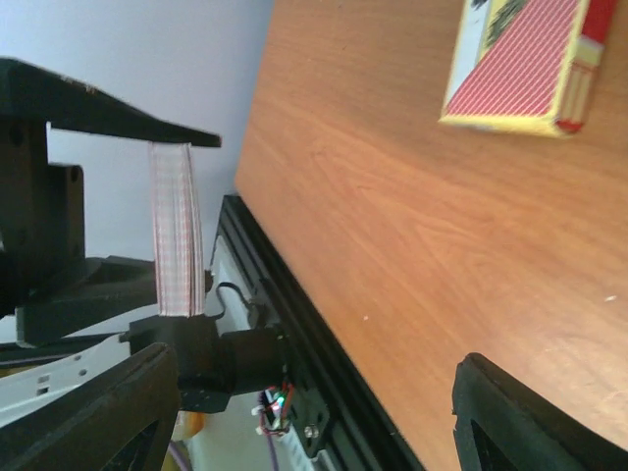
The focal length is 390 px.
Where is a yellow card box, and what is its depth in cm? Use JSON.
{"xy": [528, 54], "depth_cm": 17.0}
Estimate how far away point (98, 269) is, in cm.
19.4
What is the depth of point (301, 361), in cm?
36.8
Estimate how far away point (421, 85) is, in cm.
25.2
